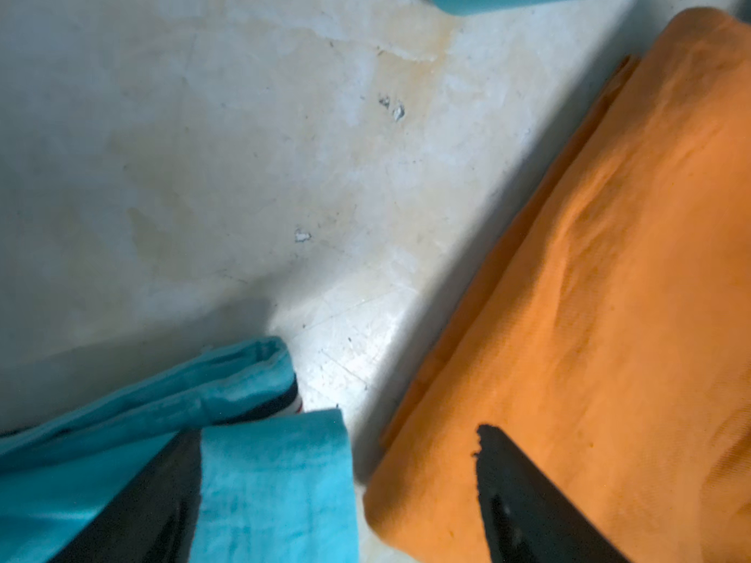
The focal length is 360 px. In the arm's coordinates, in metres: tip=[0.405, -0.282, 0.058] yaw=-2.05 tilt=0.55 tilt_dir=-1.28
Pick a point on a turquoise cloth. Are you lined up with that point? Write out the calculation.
Turquoise cloth: pixel (278, 498)
Spot straight below the gripper: (328, 405)
Offset right in the image ≈ -0.018 m
Offset up in the image ≈ -0.018 m
Image right, in the arm's axes = (cos(yaw), sin(yaw)) = (cos(-2.05), sin(-2.05)) = (-0.461, -0.887)
Image up, in the arm's axes = (-sin(yaw), cos(yaw)) = (0.887, -0.461)
Move = offset right × image right + offset up × image up = -0.018 × (-0.461, -0.887) + (-0.018) × (0.887, -0.461) = (-0.008, 0.024) m
Goal = tip + move = (0.405, -0.282) + (-0.008, 0.024) = (0.397, -0.258) m
Distance to move = √((-0.008)² + 0.024²) = 0.025 m
Lined up (within 0.02 m)? 0.025 ≥ 0.02, so no
